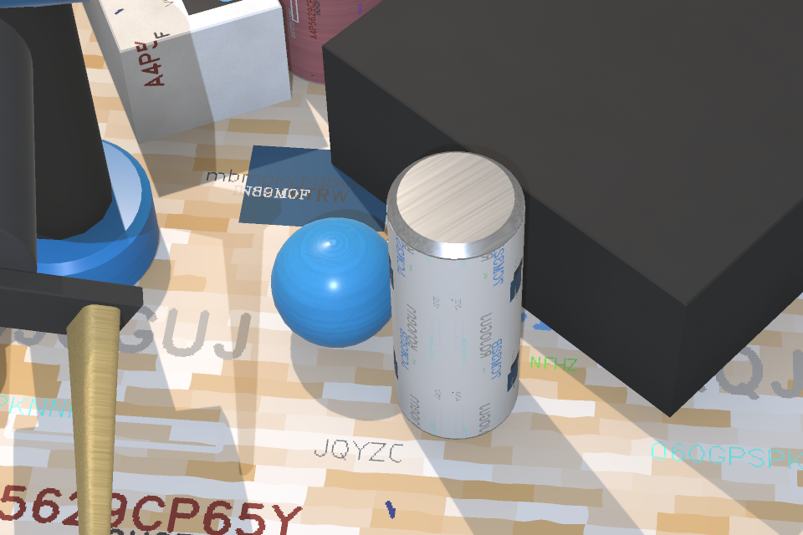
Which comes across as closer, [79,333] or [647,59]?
[79,333]

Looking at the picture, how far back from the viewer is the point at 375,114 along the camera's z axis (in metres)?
0.883

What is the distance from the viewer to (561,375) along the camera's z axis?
869 millimetres

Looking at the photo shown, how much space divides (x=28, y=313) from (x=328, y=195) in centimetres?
42.2

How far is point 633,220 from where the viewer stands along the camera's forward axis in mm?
815

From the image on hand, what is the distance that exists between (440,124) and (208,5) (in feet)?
0.464

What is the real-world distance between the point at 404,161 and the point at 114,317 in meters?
0.382

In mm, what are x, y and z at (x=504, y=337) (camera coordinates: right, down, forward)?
(41, 28, 799)

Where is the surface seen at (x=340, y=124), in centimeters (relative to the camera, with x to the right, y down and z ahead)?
(-2.8, -6.5, 91.4)

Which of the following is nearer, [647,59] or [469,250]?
[469,250]

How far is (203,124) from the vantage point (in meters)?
0.961

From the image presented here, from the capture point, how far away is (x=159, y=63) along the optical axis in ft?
3.016

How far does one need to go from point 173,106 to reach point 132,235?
0.089 metres

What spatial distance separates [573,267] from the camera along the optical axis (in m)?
0.836

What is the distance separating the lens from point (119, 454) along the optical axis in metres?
0.850

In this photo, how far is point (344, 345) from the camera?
860 mm

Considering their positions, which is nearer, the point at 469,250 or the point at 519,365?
the point at 469,250

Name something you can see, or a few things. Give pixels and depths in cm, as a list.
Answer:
- can [456, 292]: 76.2 cm
